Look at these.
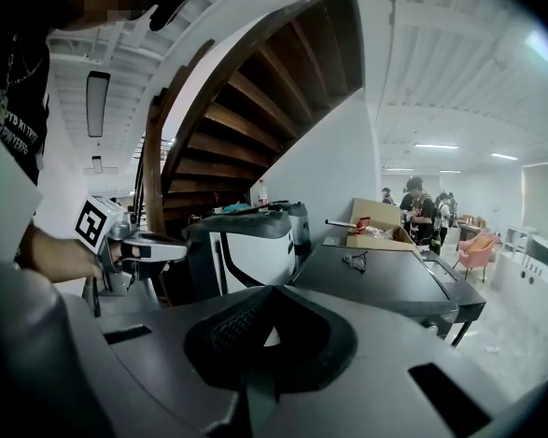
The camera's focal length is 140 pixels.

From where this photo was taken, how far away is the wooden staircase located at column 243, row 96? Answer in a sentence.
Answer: The depth of the wooden staircase located at column 243, row 96 is 82 centimetres.
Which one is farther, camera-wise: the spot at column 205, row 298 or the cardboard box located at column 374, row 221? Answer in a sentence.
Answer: Between the spot at column 205, row 298 and the cardboard box located at column 374, row 221, the greater distance from the camera belongs to the cardboard box located at column 374, row 221.
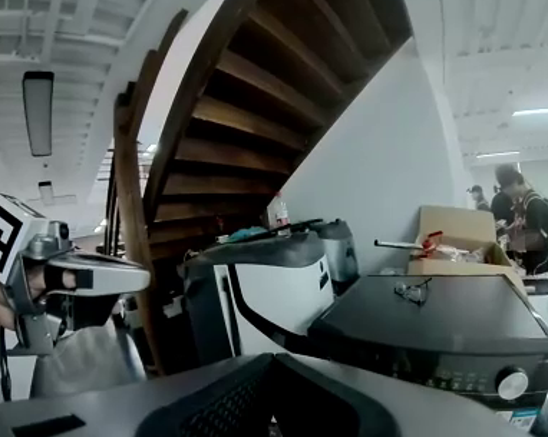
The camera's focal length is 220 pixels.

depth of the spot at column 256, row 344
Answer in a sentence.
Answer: In camera coordinates, the spot at column 256, row 344 has a depth of 80 centimetres.
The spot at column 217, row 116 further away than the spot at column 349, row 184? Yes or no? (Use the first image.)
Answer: No
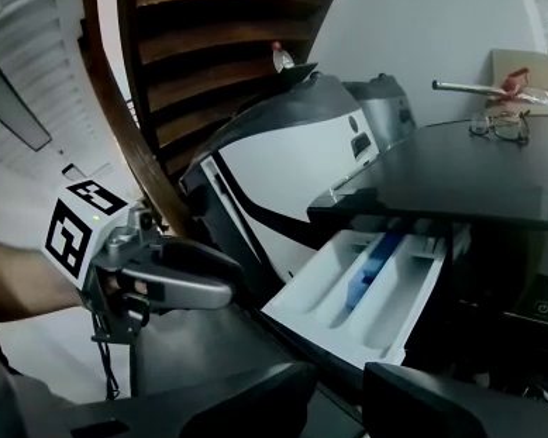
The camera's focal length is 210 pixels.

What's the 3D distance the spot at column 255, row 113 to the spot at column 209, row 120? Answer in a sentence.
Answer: Measured point to point, the spot at column 255, row 113 and the spot at column 209, row 120 are 114 centimetres apart.
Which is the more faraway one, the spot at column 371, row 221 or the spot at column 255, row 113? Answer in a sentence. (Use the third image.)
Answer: Depth comparison of the spot at column 371, row 221 and the spot at column 255, row 113: the farther is the spot at column 255, row 113.
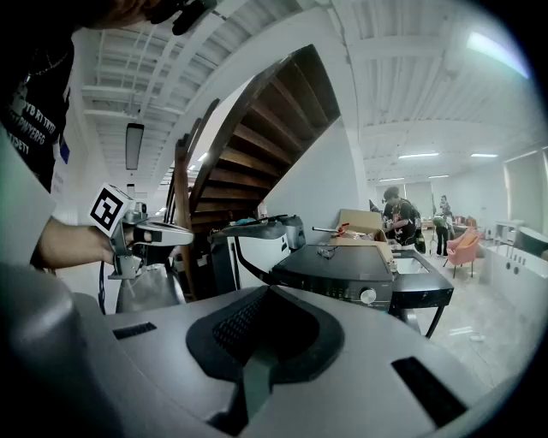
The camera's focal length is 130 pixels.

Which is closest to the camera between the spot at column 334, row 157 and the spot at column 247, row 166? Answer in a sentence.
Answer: Looking at the spot at column 334, row 157 and the spot at column 247, row 166, the camera sits closer to the spot at column 247, row 166.
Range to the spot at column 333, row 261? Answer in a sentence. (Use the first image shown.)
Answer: In camera coordinates, the spot at column 333, row 261 has a depth of 66 centimetres.
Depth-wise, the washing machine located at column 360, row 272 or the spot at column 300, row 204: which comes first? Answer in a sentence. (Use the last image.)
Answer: The washing machine located at column 360, row 272 and the spot at column 300, row 204 differ in depth, and the closer of them is the washing machine located at column 360, row 272.
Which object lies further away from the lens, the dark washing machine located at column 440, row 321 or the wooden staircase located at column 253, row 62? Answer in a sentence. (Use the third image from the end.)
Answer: Of the dark washing machine located at column 440, row 321 and the wooden staircase located at column 253, row 62, the more distant from the viewpoint is the wooden staircase.
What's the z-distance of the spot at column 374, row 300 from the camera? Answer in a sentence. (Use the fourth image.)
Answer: From the look of it, the spot at column 374, row 300 is 41 centimetres from the camera.
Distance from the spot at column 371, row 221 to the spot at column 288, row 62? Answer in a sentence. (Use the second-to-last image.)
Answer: The 3D distance between the spot at column 288, row 62 and the spot at column 371, row 221 comes to 79 centimetres.
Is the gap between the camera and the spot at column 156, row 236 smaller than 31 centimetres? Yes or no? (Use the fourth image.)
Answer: Yes
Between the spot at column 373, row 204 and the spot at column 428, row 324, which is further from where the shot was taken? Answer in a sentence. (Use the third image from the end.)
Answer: Measured from the camera, the farther of the spot at column 428, row 324 and the spot at column 373, row 204 is the spot at column 373, row 204.
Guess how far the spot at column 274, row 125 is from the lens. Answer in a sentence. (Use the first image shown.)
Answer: The distance between the camera and the spot at column 274, row 125 comes out to 132 centimetres.
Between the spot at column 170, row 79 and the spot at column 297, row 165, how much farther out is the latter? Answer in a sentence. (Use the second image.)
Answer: Behind the spot at column 170, row 79, at a greater camera distance, sits the spot at column 297, row 165, by 92 centimetres.
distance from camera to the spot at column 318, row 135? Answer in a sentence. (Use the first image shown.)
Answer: Seen from the camera, the spot at column 318, row 135 lies at a depth of 159 centimetres.
